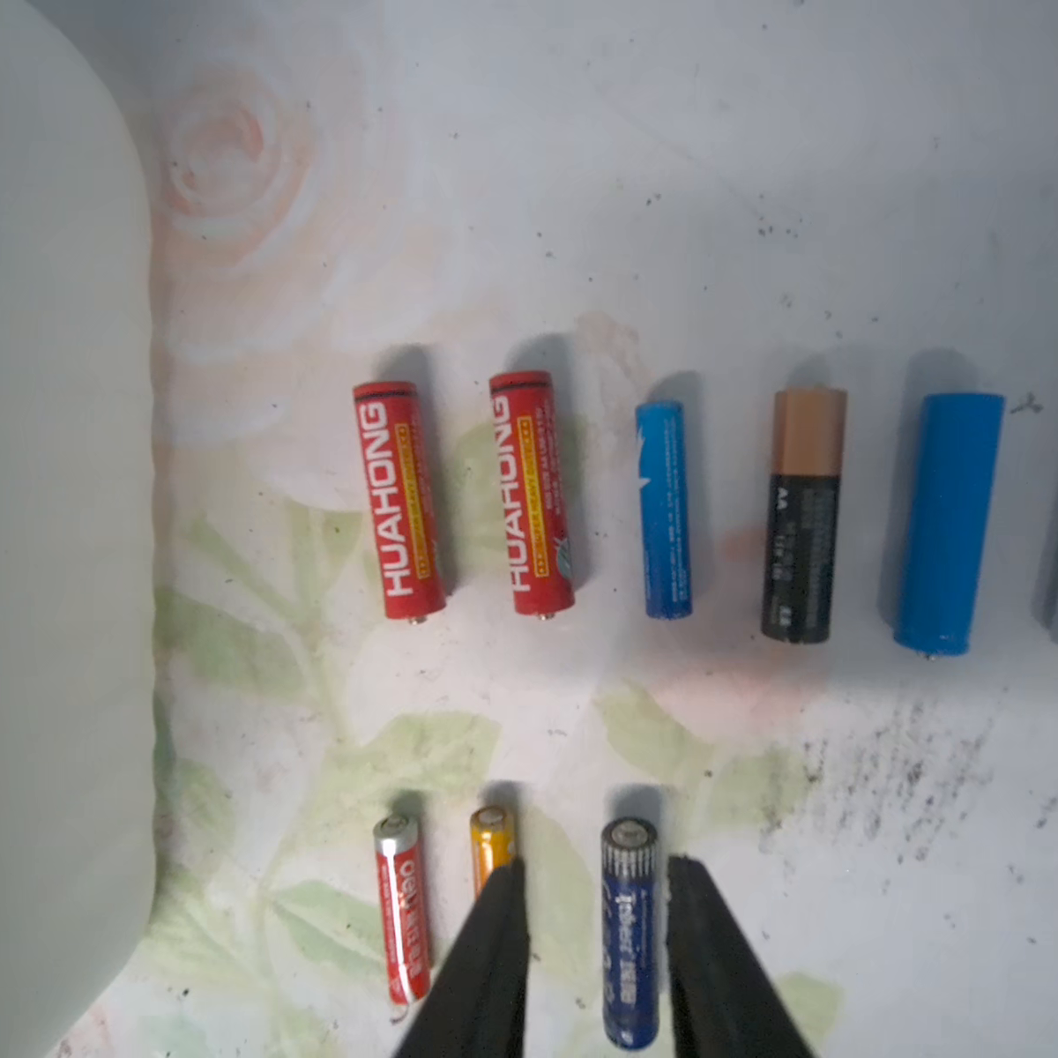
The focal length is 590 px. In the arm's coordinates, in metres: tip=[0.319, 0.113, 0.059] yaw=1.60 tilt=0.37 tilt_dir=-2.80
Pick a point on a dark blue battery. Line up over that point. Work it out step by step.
Dark blue battery: at (629, 936)
Where the gripper would land: (603, 746)
Offset right in the picture ≈ 0.008 m
Offset up in the picture ≈ -0.038 m
Picture right, in the arm's axes = (cos(yaw), sin(yaw)) = (cos(1.60), sin(1.60)) = (-0.029, 1.000)
Picture up, in the arm's axes = (-sin(yaw), cos(yaw)) = (-1.000, -0.029)
Move = offset right × picture right + offset up × picture up = 0.008 × (-0.029, 1.000) + (-0.038) × (-1.000, -0.029) = (0.038, 0.009) m
Target = tip + move = (0.319, 0.113) + (0.038, 0.009) = (0.357, 0.122) m
Distance to move = √(0.038² + 0.009²) = 0.039 m
Lined up to begin with (within 0.02 m)? 0.039 ≥ 0.02, so no
